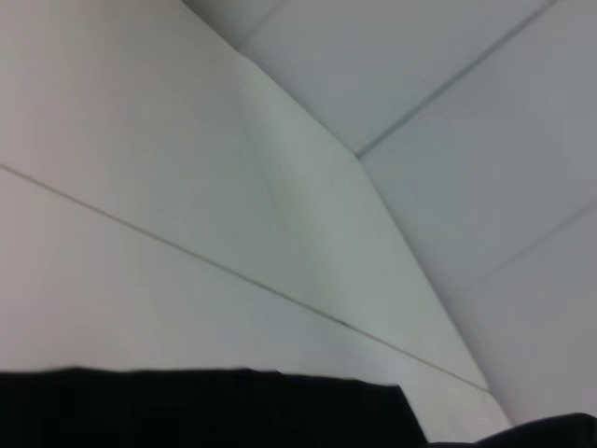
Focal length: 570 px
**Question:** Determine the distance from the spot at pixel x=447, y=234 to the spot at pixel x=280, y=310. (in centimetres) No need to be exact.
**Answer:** 65 cm

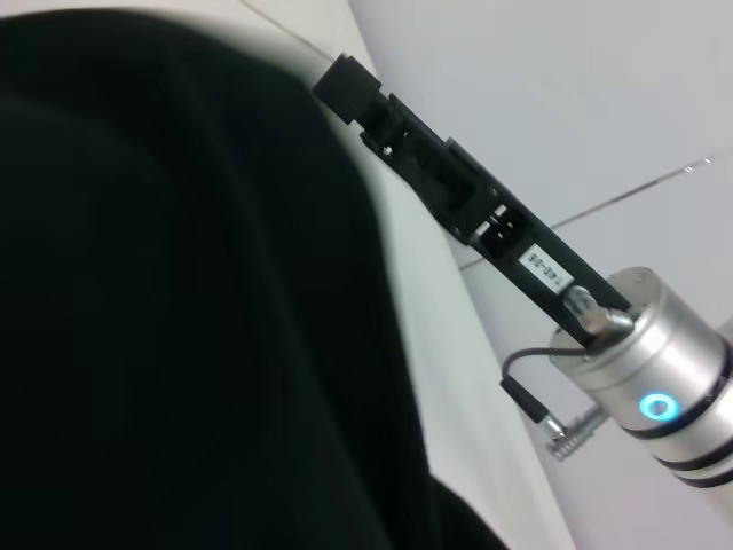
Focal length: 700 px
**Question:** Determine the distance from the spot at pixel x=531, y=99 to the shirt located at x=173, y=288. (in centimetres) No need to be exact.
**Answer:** 48 cm

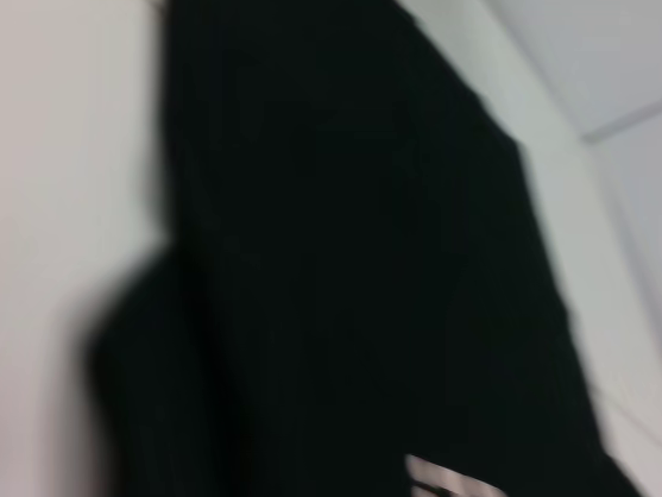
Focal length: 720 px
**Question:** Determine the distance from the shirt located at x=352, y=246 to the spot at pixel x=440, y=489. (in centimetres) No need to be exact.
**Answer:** 14 cm

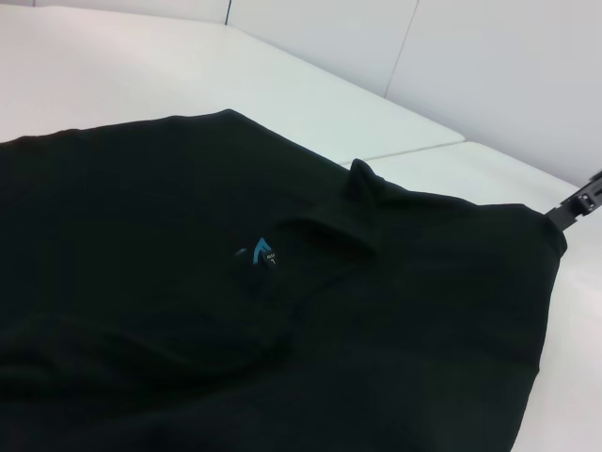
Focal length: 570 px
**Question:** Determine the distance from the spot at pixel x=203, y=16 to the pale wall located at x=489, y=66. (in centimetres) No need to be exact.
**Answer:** 54 cm

